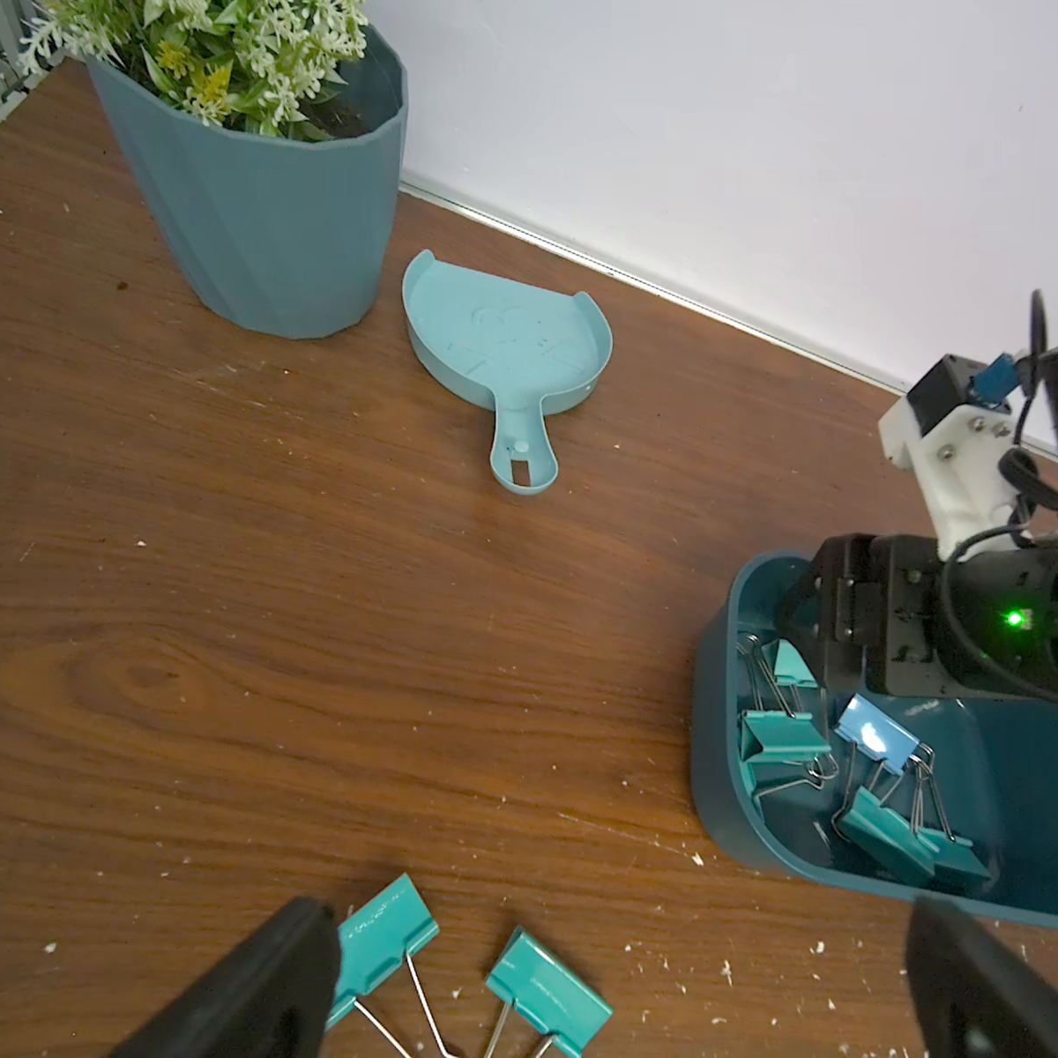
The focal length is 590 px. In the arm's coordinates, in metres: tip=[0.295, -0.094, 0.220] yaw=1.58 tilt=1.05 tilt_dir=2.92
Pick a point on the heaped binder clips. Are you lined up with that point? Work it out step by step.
Heaped binder clips: at (781, 743)
Where the gripper would land, going straight down: (439, 928)
Offset right in the picture: about 0.179 m
Offset up in the picture: about 0.086 m
Picture right, in the arm's axes = (cos(yaw), sin(yaw)) = (cos(1.58), sin(1.58)) = (-0.009, 1.000)
Picture up, in the arm's axes = (-sin(yaw), cos(yaw)) = (-1.000, -0.009)
Move = offset right * picture right + offset up * picture up = 0.179 * (-0.009, 1.000) + 0.086 * (-1.000, -0.009) = (-0.088, 0.178) m
New position = tip + move = (0.295, -0.094) + (-0.088, 0.178) = (0.207, 0.084) m
Distance to move = sqrt((-0.088)^2 + 0.178^2) = 0.199 m
Lined up (within 0.02 m)? 0.199 >= 0.02, so no
